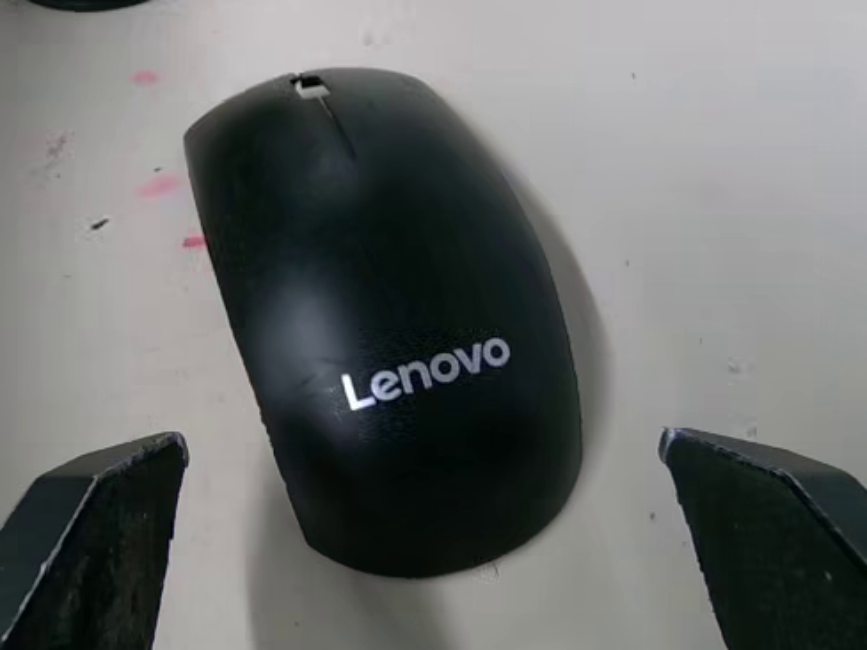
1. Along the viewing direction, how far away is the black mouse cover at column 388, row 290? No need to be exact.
Approx. 4 inches.
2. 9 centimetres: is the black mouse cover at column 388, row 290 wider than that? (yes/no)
No.
